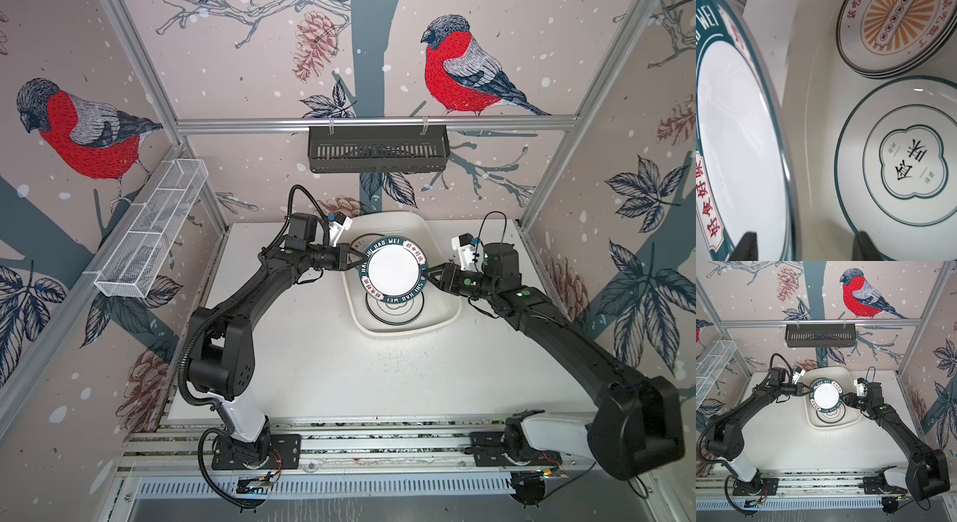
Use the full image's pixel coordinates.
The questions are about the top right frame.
> Distance from the spot at (881,70) to the lettered plate located at (741,141), in mm? A rough figure will do. Spell it out.
Two hundred twenty-four millimetres
> Quick one: the spot at (757,227) nearer the lens than the spot at (916,107)?
Yep
> Given 80 millimetres, is the lettered plate located at (741,141) nearer the camera than that?
Nope
